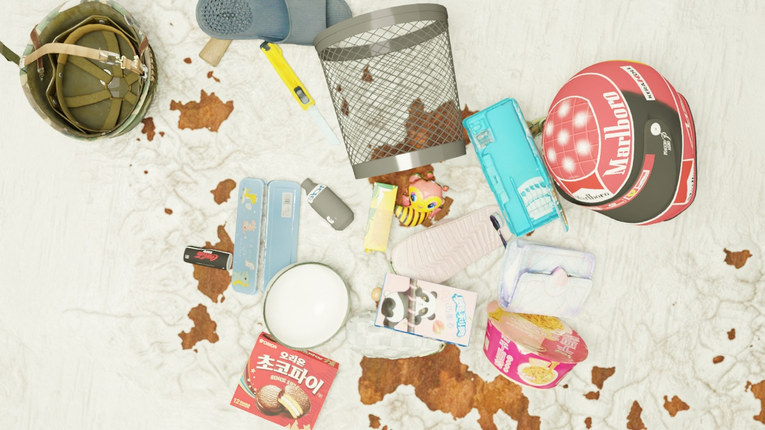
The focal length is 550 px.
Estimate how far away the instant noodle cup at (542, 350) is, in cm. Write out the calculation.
Opposite edges: (486, 329), (587, 356)
Actual size ≈ 17.9 cm
Apparent size = √((587 − 486)² + (356 − 329)²) = 105 px
Depth = focal length × actual size / apparent size = 550 × 17.9 / 105 = 93.8 cm
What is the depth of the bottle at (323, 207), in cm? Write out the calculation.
Opposite edges: (304, 180), (348, 225)
Actual size ≈ 11.2 cm
Apparent size = √((348 − 304)² + (225 − 180)²) = 63 px
Depth = focal length × actual size / apparent size = 550 × 11.2 / 63 = 97.8 cm
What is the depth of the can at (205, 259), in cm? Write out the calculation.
Opposite edges: (184, 252), (232, 262)
Actual size ≈ 8.8 cm
Apparent size = √((232 − 184)² + (262 − 252)²) = 49 px
Depth = focal length × actual size / apparent size = 550 × 8.8 / 49 = 98.8 cm
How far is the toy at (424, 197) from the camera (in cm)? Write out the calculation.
Opposite edges: (432, 180), (408, 227)
Actual size ≈ 9.4 cm
Apparent size = √((432 − 408)² + (227 − 180)²) = 53 px
Depth = focal length × actual size / apparent size = 550 × 9.4 / 53 = 97.5 cm
